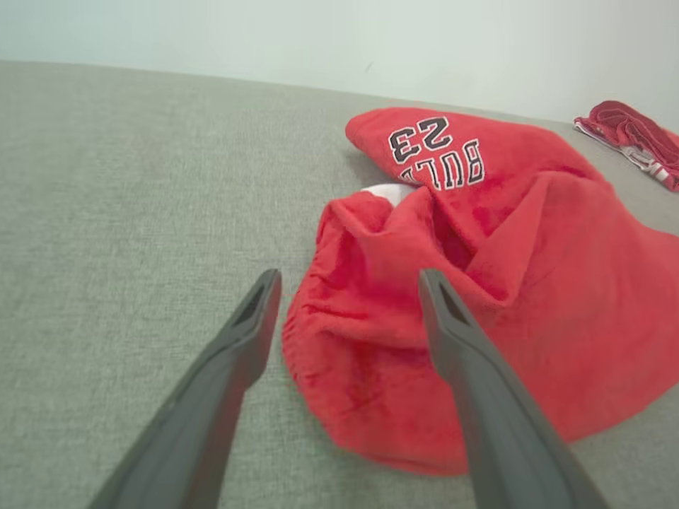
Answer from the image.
[INFO] depth excess of the spot at column 79, row 22 over the spot at column 648, row 408: 27.6 centimetres
[INFO] foreground pick, the spot at column 329, row 151 vs the spot at column 607, row 42: The spot at column 329, row 151
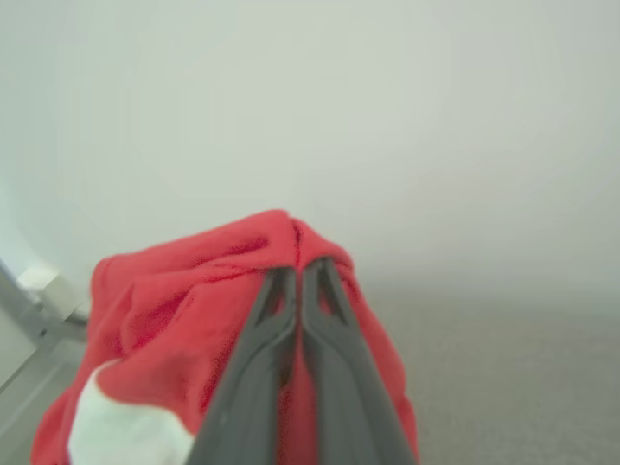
[INFO] foreground pick, the spot at column 518, row 166 vs the spot at column 559, row 397: The spot at column 559, row 397
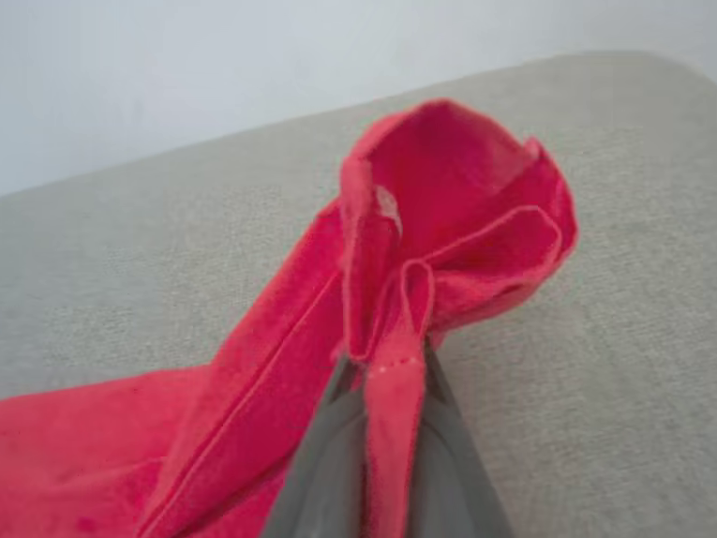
[INFO] foreground pick, the spot at column 162, row 245 vs the spot at column 629, row 372: The spot at column 629, row 372
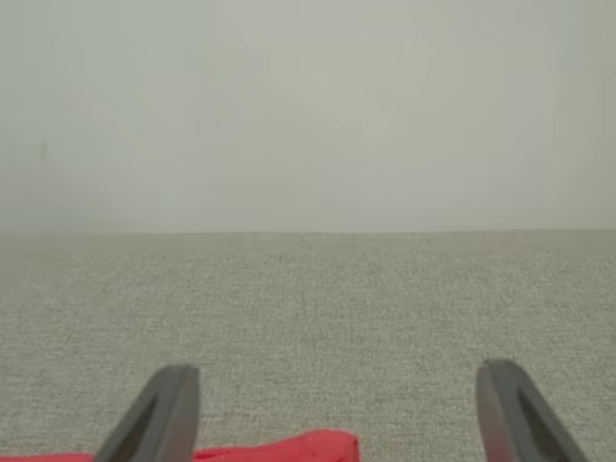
[INFO] foreground pick, the spot at column 514, row 338 vs the pale wall at column 305, row 13: The spot at column 514, row 338
